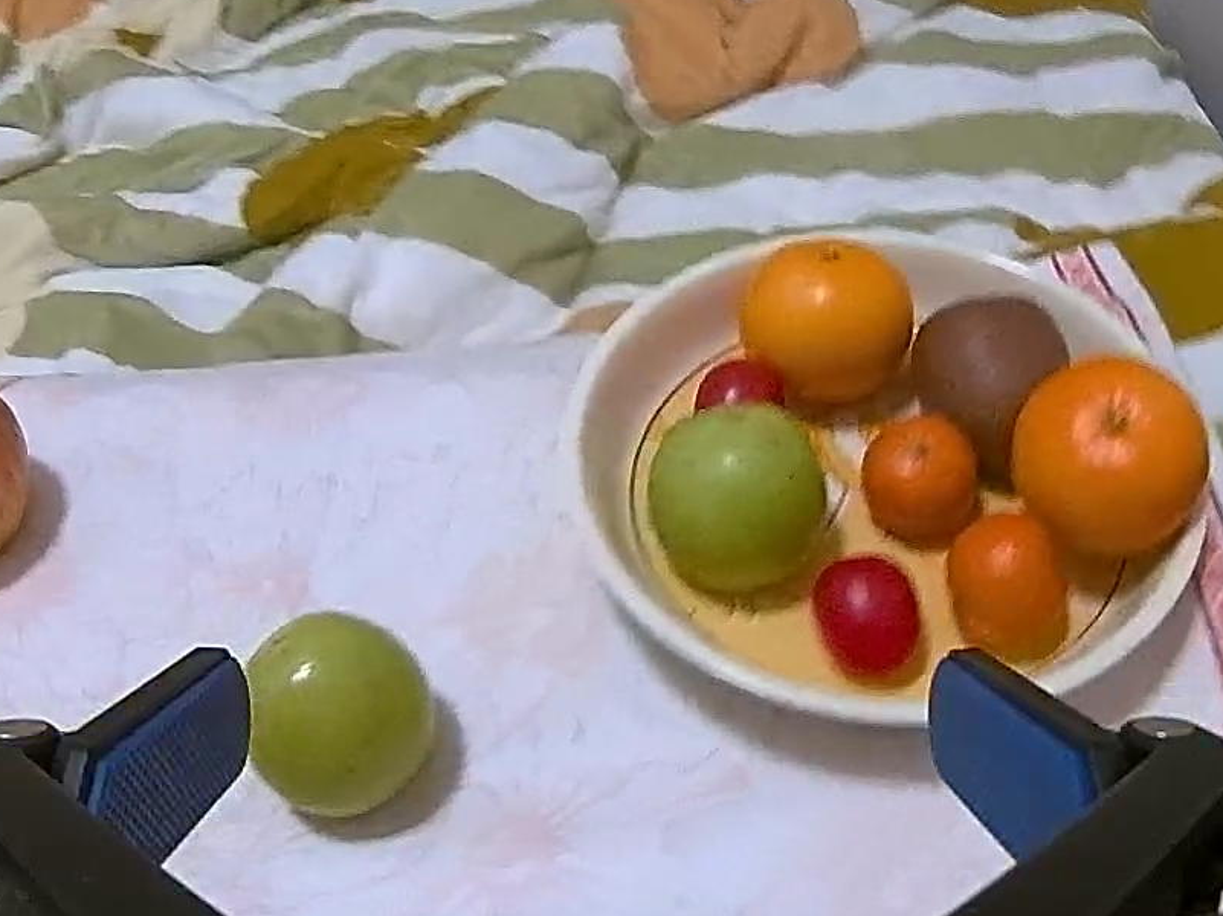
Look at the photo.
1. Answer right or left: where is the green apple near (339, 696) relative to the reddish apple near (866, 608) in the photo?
left
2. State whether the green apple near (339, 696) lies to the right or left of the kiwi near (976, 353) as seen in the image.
left
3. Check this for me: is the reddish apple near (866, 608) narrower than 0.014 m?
Nope
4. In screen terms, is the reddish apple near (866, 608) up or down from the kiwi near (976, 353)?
down
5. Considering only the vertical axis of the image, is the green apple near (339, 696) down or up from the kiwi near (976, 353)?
down
